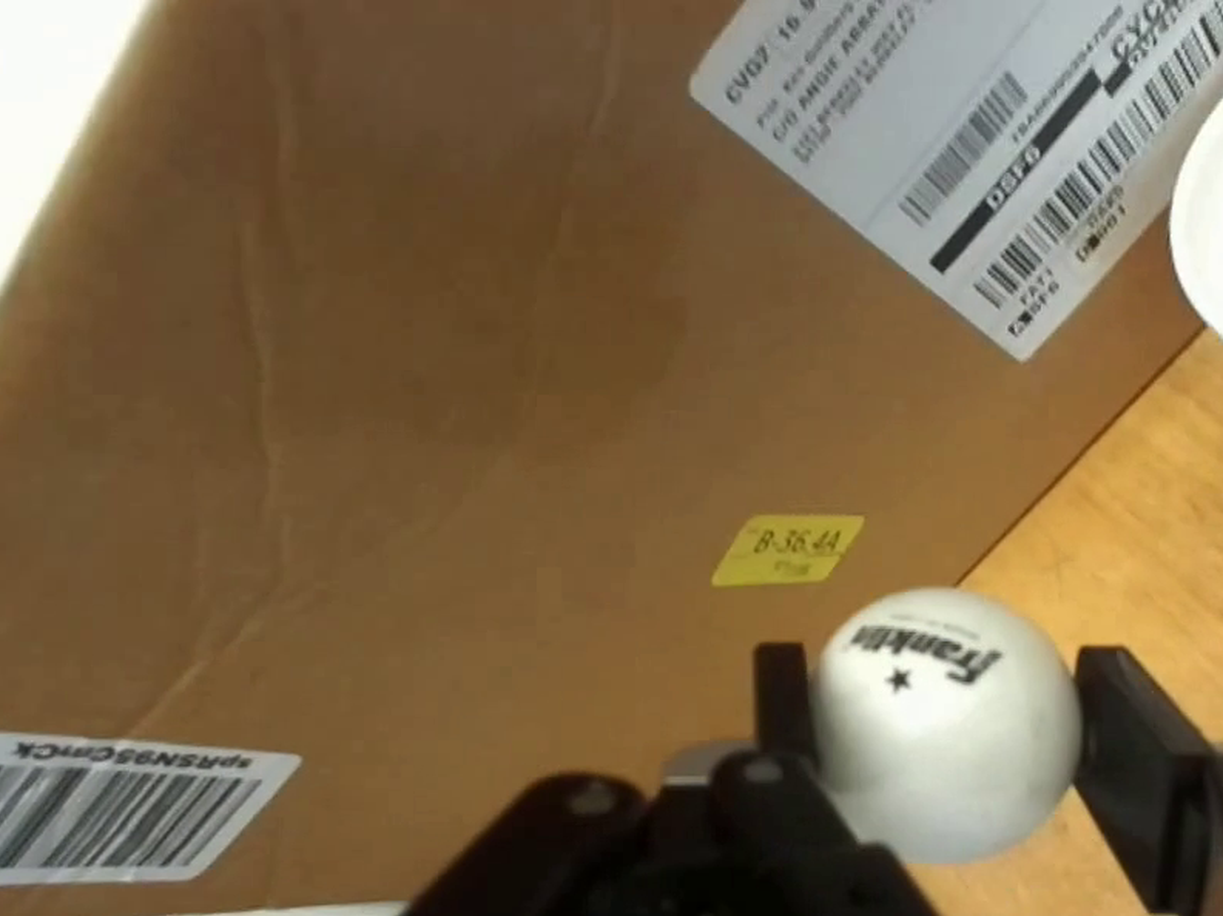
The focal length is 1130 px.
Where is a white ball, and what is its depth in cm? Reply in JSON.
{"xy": [943, 691], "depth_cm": 15.0}
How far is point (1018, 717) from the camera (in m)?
0.15
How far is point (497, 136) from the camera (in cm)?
18.0
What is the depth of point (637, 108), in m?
0.19
